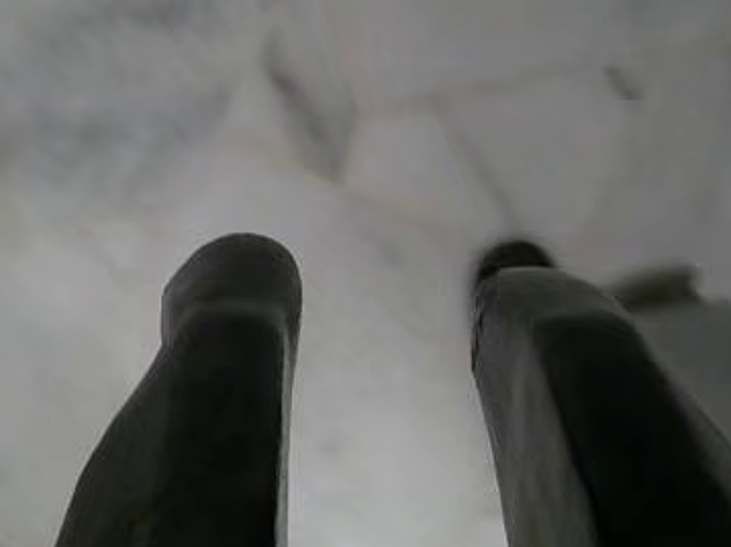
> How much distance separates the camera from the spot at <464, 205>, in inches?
I'd say 24.4 in.
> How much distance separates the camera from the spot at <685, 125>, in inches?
I'd say 24.1 in.
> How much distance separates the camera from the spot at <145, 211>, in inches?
I'd say 24.3 in.
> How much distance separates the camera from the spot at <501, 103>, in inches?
I'd say 24.1 in.
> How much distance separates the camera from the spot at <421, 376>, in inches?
I'd say 24.9 in.
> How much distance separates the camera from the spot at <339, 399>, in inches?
I'd say 24.9 in.
